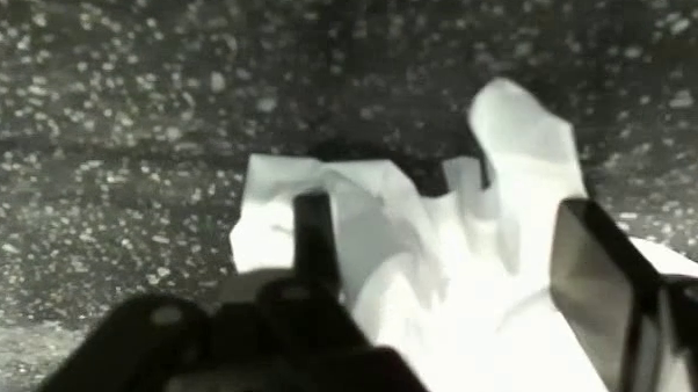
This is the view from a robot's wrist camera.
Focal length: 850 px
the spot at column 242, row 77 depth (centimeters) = 14.7
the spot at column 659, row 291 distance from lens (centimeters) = 12.9
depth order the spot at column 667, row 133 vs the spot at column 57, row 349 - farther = spot at column 57, row 349
